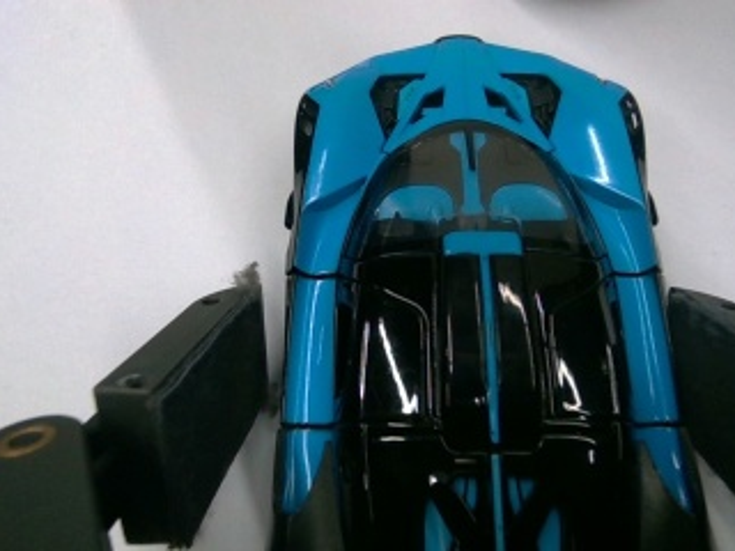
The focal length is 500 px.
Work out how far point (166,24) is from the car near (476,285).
121 mm
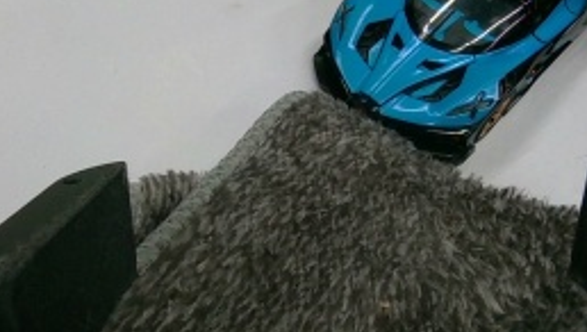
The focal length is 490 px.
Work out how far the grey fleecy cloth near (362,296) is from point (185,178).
63 mm
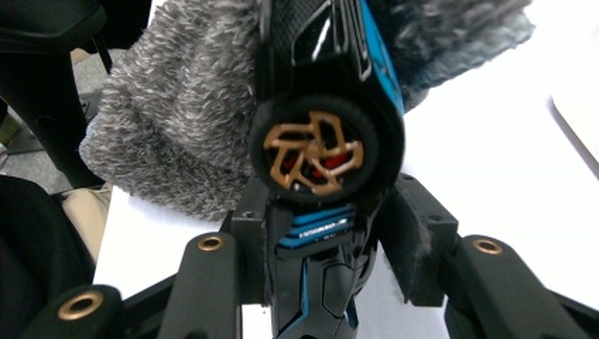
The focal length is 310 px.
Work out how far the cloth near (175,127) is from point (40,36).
225 mm
